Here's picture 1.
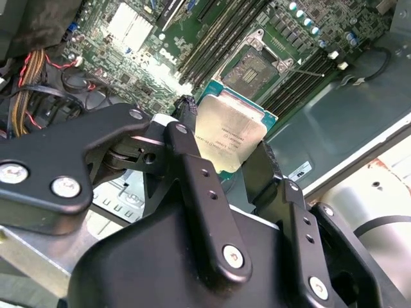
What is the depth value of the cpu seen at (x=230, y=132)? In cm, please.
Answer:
roughly 14.9 centimetres
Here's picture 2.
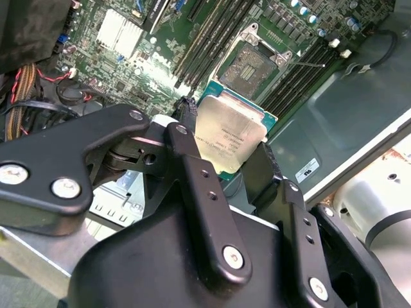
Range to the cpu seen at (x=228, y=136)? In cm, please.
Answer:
roughly 15.1 centimetres
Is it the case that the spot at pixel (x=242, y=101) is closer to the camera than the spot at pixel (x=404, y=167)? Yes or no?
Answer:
yes
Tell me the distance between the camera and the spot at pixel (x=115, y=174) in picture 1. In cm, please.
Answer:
roughly 11.0 centimetres
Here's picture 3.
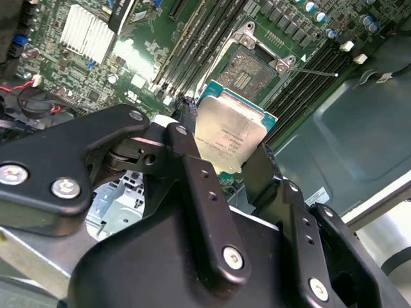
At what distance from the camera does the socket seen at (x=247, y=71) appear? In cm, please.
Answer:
roughly 27.4 centimetres
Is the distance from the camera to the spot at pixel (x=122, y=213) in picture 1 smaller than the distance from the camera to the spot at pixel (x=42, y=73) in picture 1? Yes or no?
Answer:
no
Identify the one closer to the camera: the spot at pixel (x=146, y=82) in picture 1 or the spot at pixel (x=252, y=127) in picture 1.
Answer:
the spot at pixel (x=252, y=127) in picture 1
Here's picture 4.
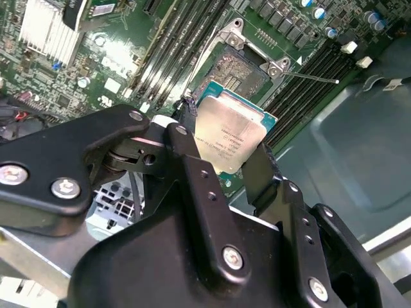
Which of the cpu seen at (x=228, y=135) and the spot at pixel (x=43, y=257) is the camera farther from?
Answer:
the cpu seen at (x=228, y=135)
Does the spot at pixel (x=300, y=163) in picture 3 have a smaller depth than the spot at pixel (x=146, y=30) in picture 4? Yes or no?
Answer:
no
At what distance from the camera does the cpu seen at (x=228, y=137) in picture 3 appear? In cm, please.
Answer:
roughly 15.4 centimetres
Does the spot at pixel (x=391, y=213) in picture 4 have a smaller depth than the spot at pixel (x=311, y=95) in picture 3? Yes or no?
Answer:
yes
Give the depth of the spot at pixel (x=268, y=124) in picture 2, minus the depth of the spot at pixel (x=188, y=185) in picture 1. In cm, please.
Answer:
6.7 centimetres
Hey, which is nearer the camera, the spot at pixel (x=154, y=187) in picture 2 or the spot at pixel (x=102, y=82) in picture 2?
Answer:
the spot at pixel (x=154, y=187) in picture 2
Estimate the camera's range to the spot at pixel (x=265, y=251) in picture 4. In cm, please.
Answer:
roughly 8.2 centimetres
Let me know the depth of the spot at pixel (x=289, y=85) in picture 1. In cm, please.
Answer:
roughly 35.0 centimetres
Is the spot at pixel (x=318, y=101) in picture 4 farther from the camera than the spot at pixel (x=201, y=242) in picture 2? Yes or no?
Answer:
yes
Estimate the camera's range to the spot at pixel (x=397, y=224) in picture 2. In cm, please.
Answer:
roughly 34.7 centimetres
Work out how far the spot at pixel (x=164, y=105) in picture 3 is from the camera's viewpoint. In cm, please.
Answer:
roughly 30.2 centimetres
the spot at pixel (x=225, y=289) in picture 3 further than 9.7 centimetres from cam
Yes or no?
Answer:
no
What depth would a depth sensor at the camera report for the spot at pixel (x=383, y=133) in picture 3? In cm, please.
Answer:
roughly 20.2 centimetres
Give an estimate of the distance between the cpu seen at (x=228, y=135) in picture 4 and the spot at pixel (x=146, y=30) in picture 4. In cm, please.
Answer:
roughly 13.9 centimetres
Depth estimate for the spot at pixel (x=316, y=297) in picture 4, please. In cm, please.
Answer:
roughly 6.5 centimetres
